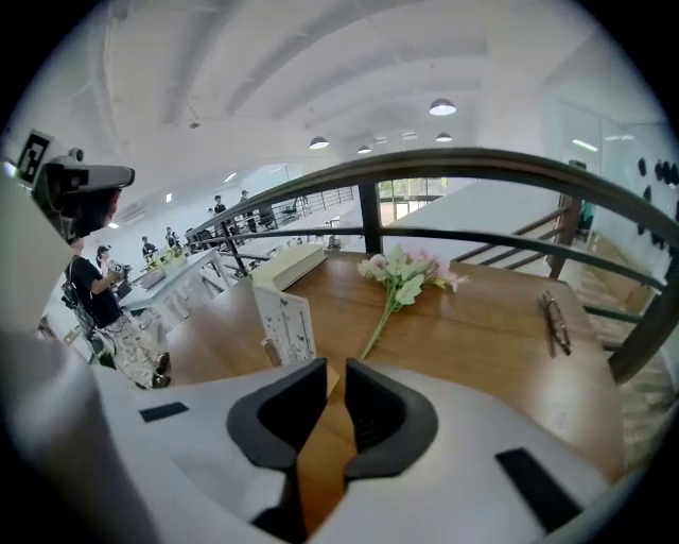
- i need the depth for the card stand seen at x=283, y=325
- The camera is 17.1cm from the card stand seen at x=283, y=325.
- Is it the case that pixel x=221, y=225 lies farther from the camera than pixel x=237, y=354?
- Yes
- Check whether the distance from the camera to pixel x=473, y=252 is below 66cm.
- No
- depth from camera for pixel x=320, y=270
- Close to 48.3cm.
- i need the depth for pixel x=371, y=215
- Maybe 51.9cm.
- Is pixel x=302, y=347 or pixel x=345, y=284 the nearer one?
- The nearer one is pixel x=302, y=347.
- I want to know how far pixel x=302, y=347 is from the card stand seen at x=283, y=325.
- It's about 3.3cm.
